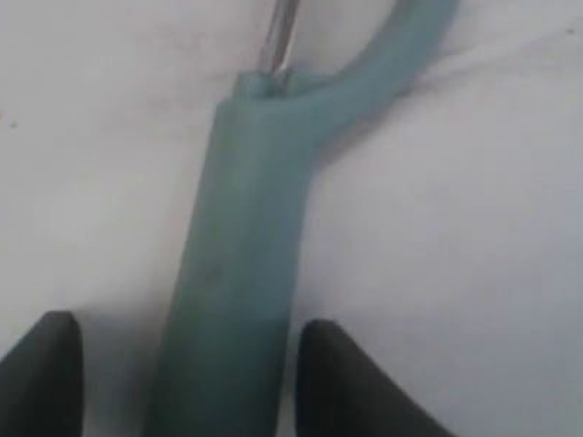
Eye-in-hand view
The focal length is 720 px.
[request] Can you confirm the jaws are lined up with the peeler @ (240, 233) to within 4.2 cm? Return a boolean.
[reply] True
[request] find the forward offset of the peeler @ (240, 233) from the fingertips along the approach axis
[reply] 0.8 cm.
